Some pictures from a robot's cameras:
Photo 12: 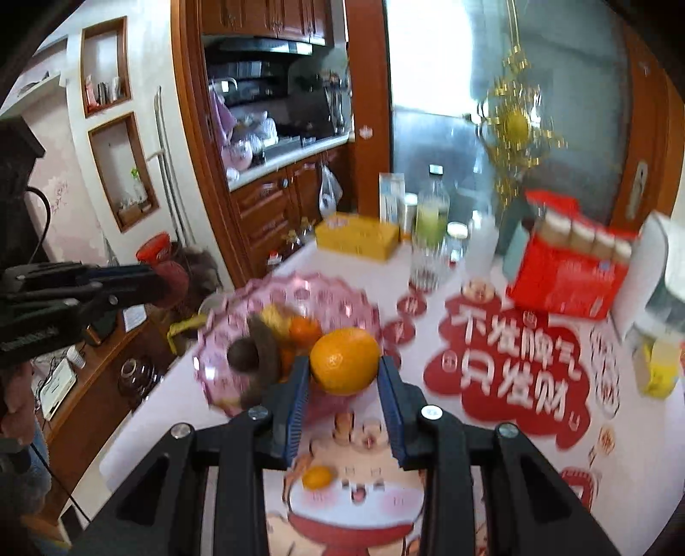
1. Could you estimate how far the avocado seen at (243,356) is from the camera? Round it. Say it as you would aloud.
Thirty-three centimetres.
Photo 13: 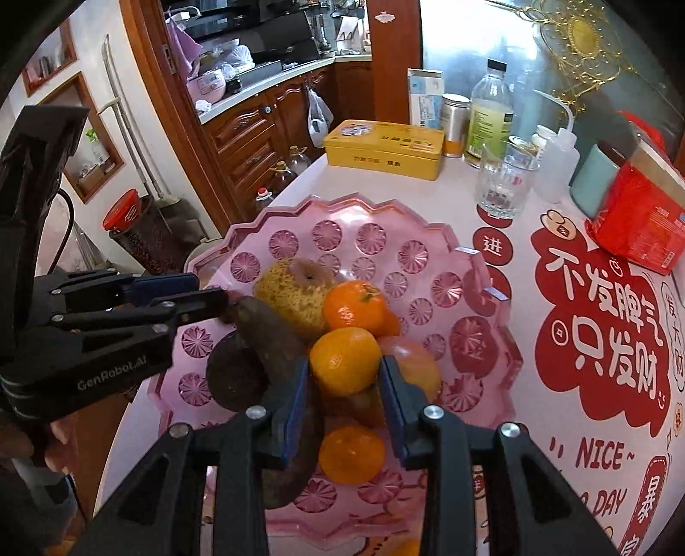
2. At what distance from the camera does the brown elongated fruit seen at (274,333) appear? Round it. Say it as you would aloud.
Fifteen centimetres.
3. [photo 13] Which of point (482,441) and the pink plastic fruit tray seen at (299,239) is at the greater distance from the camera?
The pink plastic fruit tray seen at (299,239).
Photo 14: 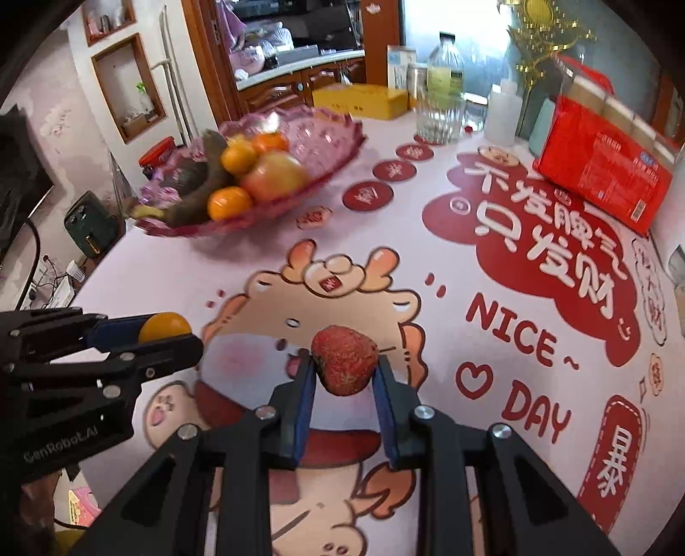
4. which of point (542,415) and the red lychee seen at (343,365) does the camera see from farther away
Point (542,415).
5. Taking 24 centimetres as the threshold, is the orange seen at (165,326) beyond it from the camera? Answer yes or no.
No.
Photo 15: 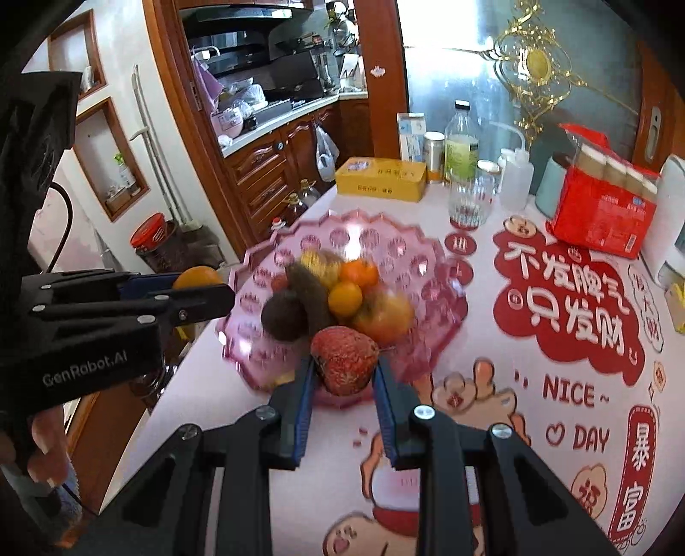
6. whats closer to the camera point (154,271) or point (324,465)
Point (324,465).
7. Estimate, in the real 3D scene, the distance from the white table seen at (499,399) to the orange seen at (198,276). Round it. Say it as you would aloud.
Thirty centimetres.
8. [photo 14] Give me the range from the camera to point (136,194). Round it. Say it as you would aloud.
One hundred six centimetres.
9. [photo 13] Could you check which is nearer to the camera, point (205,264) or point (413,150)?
Point (205,264).
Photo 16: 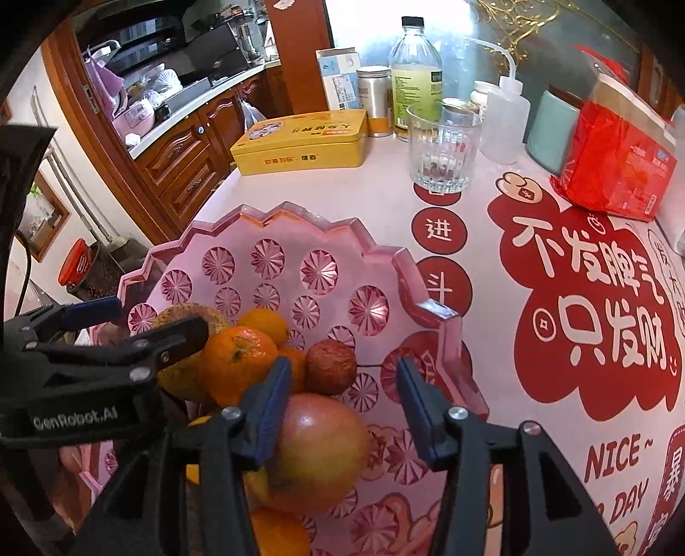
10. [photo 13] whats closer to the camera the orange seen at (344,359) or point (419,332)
The orange seen at (344,359).
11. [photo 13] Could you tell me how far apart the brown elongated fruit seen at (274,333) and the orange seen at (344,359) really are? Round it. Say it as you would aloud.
Six centimetres.
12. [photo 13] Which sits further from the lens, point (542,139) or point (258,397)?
Point (542,139).
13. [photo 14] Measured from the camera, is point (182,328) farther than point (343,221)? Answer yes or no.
No.
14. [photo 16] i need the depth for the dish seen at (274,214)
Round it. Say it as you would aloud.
Seventeen centimetres.
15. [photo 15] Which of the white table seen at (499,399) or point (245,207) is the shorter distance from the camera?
The white table seen at (499,399).
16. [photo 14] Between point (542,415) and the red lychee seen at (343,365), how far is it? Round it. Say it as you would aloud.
Seventeen centimetres.
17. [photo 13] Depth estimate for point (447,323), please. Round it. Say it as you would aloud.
Twenty centimetres.
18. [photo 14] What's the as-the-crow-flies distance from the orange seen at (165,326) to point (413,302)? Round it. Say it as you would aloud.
Eighteen centimetres.
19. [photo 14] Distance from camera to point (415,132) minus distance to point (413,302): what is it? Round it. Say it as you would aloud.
Seventeen centimetres.
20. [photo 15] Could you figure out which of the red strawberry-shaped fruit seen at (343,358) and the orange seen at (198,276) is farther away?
The orange.
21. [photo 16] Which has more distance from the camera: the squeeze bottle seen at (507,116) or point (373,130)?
Point (373,130).
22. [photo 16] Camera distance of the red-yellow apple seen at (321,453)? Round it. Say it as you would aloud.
Nine centimetres.
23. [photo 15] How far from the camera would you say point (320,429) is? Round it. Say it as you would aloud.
Twenty-five centimetres.
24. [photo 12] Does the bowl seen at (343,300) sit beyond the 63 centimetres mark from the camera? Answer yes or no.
No.
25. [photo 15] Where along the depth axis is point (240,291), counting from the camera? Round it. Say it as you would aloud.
Thirty-one centimetres.
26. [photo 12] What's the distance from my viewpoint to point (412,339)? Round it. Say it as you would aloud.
Forty-two centimetres.
